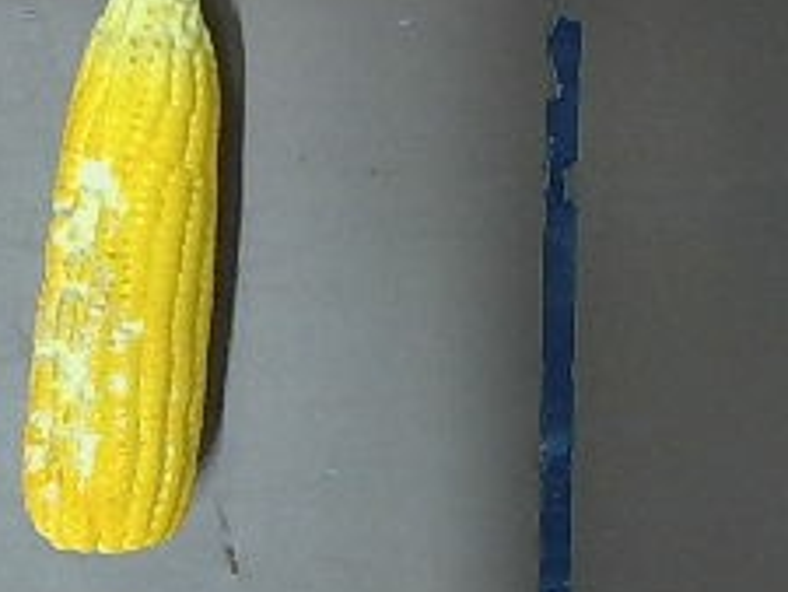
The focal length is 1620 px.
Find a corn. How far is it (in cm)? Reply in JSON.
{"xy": [124, 317], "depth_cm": 46.5}
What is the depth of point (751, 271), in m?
0.49
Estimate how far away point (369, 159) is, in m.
0.49
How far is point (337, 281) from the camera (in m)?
0.50
